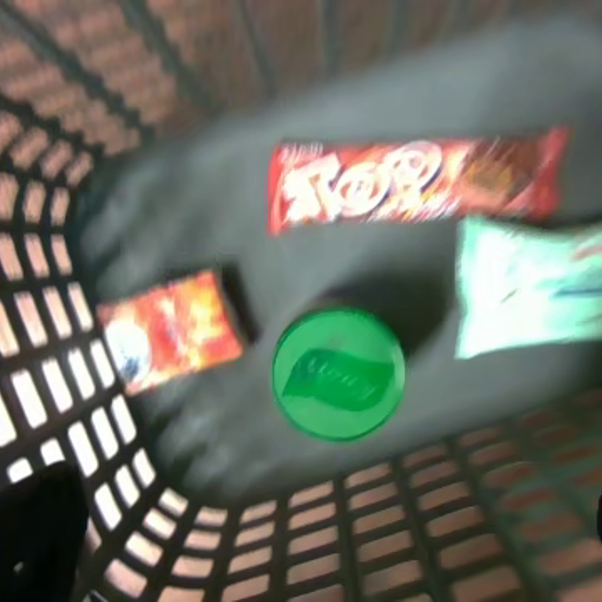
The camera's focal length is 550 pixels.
| TCP approach offset of the pale green packet at column 577, row 283 (inches) | 8.8 |
| fingers to the red snack packet at column 422, row 181 forward along the gripper's axis (inches) | 9.8 |
| the pale green packet at column 577, row 283 L/R of the gripper | right |
| the red snack packet at column 422, row 181 side relative to gripper (left/right) | right |
